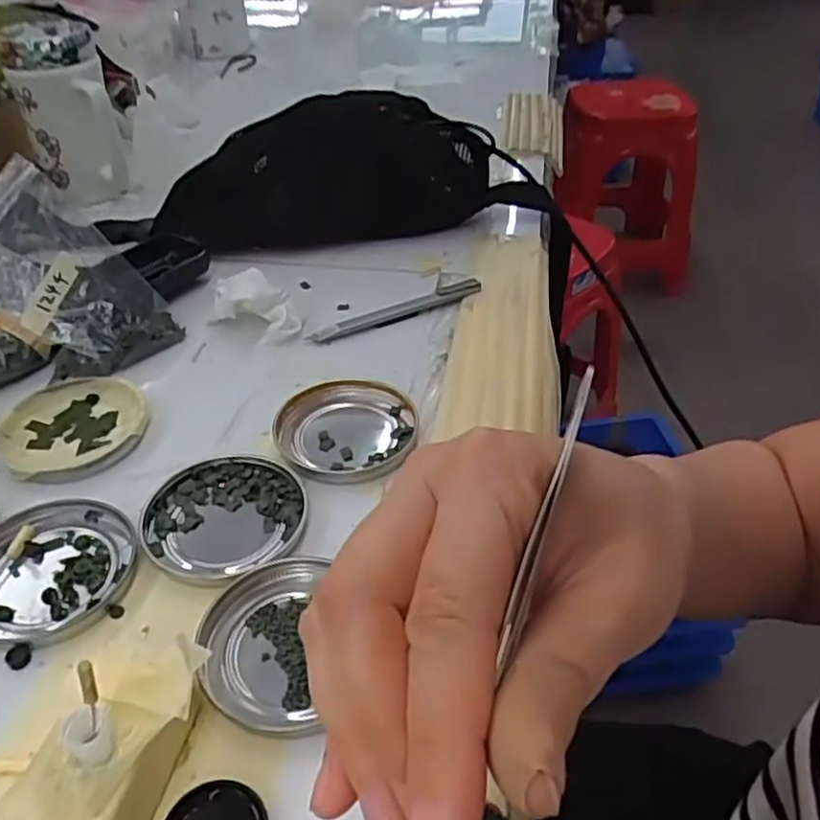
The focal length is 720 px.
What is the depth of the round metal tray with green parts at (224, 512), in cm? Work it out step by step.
Edge pixels: (141, 520), (306, 520)
Actual size across the line of sight ≈ 8.3 cm
Size in the image = 306 − 141 = 165 px
Distance from the camera = focal length × actual size ÷ size in the image = 720 × 8.3 ÷ 165 = 36.2 cm
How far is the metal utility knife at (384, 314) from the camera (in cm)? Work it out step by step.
Edge pixels: (311, 341), (480, 283)
Actual size across the line of sight ≈ 12.3 cm
Size in the image = √((480 − 311)² + (341 − 283)²) = 179 px
Distance from the camera = focal length × actual size ÷ size in the image = 720 × 12.3 ÷ 179 = 49.5 cm
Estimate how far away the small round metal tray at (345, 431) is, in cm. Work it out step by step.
Edge pixels: (272, 431), (417, 431)
Actual size across the line of sight ≈ 8.2 cm
Size in the image = 417 − 272 = 145 px
Distance from the camera = focal length × actual size ÷ size in the image = 720 × 8.2 ÷ 145 = 40.7 cm
